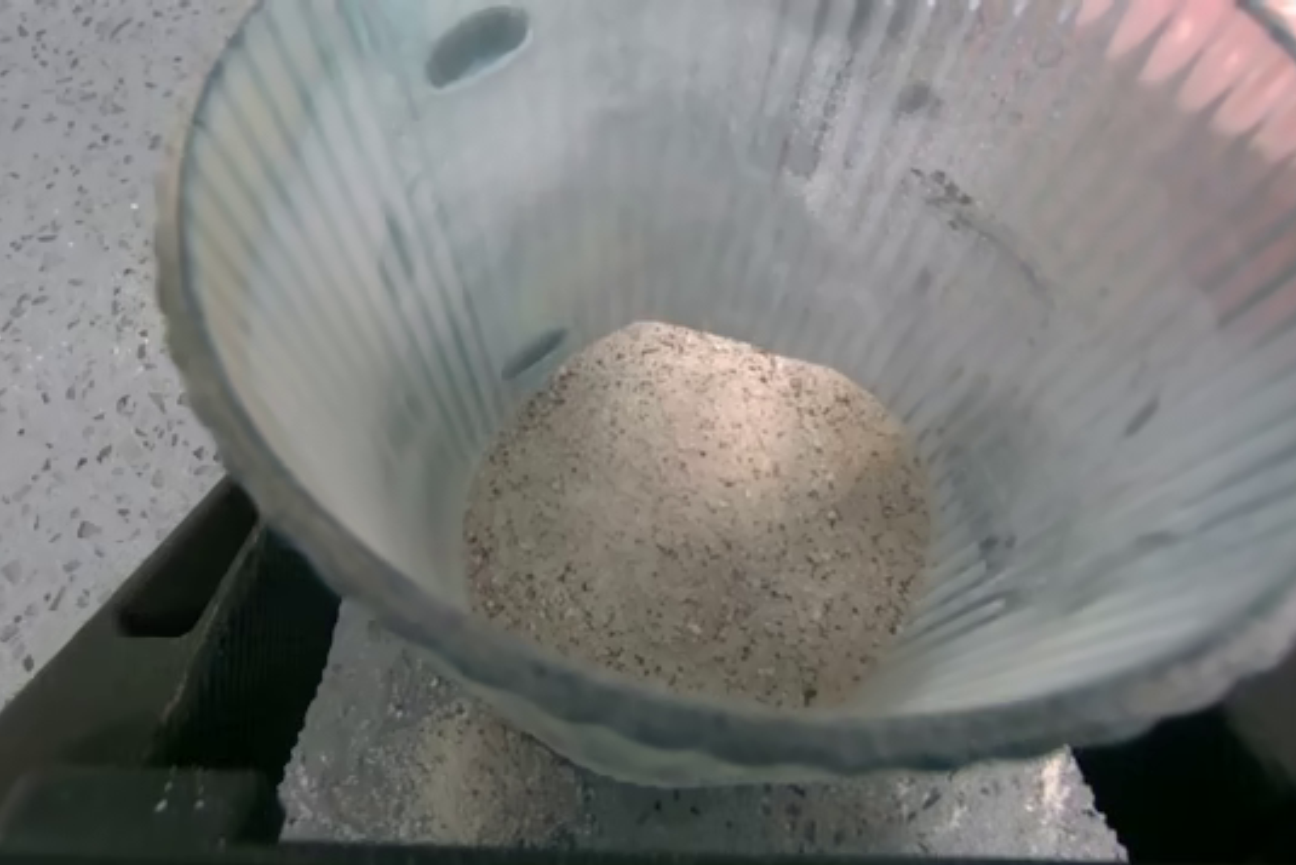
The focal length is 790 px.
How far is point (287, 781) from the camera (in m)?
0.132
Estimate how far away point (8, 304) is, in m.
0.180
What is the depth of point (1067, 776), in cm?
13.2
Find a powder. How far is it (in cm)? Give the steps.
Location: (698, 524)
Edge pixels: (490, 451), (919, 580)
Apparent size = sqrt((919 - 490)^2 + (580 - 451)^2) = 448 px
True size: about 8.5 cm
Depth = focal length * true size / apparent size = 790 * 8.5 / 448 = 15.0 cm
